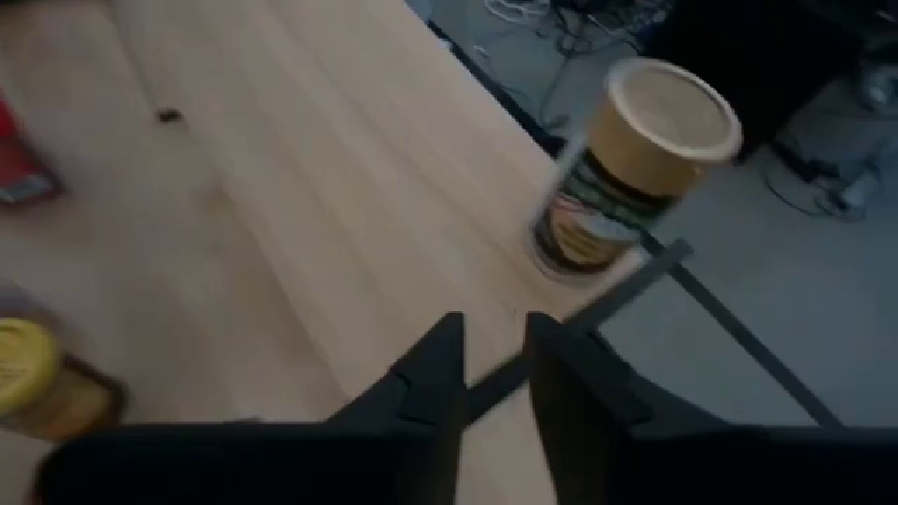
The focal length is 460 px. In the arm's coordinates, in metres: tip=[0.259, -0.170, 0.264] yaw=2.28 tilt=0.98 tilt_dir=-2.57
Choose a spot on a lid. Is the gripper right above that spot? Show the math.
Lid: pixel (30, 352)
Spot straight below the gripper: (422, 444)
Offset right in the image ≈ -0.197 m
Offset up in the image ≈ 0.040 m
Image right, in the arm's axes = (cos(yaw), sin(yaw)) = (cos(2.28), sin(2.28)) = (-0.651, 0.759)
Image up, in the arm's axes = (-sin(yaw), cos(yaw)) = (-0.759, -0.651)
Move = offset right × image right + offset up × image up = -0.197 × (-0.651, 0.759) + 0.040 × (-0.759, -0.651) = (0.098, -0.176) m
Goal = tip + move = (0.259, -0.170) + (0.098, -0.176) = (0.357, -0.346) m
Length of the move = √(0.098² + (-0.176)²) = 0.201 m
Lined up (within 0.02 m)? 0.201 ≥ 0.02, so no
